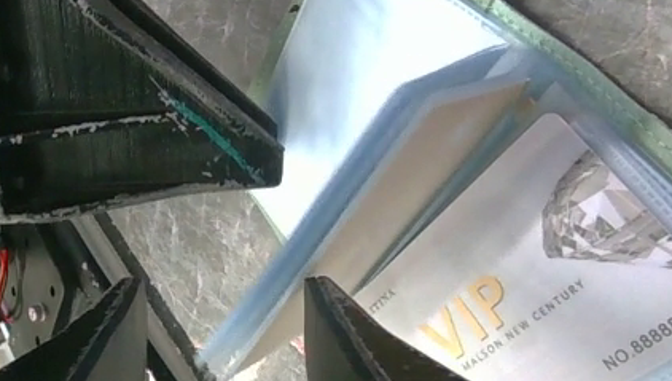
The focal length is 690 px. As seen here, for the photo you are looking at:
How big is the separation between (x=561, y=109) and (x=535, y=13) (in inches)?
0.98

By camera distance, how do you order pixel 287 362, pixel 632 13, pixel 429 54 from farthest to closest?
pixel 287 362, pixel 429 54, pixel 632 13

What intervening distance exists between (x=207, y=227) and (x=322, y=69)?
0.287ft

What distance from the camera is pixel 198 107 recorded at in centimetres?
18.4

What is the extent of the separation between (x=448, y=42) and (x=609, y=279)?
66 mm

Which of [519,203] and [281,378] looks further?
[281,378]

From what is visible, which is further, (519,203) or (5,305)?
(5,305)

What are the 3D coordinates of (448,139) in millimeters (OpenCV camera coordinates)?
(23, -11, 154)

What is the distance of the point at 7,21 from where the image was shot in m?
0.158

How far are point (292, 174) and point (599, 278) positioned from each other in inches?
3.97

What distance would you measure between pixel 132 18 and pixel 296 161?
7.0cm

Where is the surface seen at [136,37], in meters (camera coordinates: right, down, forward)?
(-0.050, -0.038, 0.168)

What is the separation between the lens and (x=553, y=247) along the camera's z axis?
0.532ft

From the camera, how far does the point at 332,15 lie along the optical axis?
20.9 cm

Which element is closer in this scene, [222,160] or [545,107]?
[545,107]

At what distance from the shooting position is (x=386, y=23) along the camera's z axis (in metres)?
0.192

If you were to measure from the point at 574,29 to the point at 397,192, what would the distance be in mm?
56

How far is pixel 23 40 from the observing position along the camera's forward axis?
161 mm

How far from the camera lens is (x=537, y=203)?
0.538 ft

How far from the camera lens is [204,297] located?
270 millimetres

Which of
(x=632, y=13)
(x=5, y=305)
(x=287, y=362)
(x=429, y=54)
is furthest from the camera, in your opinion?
(x=5, y=305)

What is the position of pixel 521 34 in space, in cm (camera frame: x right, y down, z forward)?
(4.3, -3.7, 17.2)

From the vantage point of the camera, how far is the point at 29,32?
161 millimetres
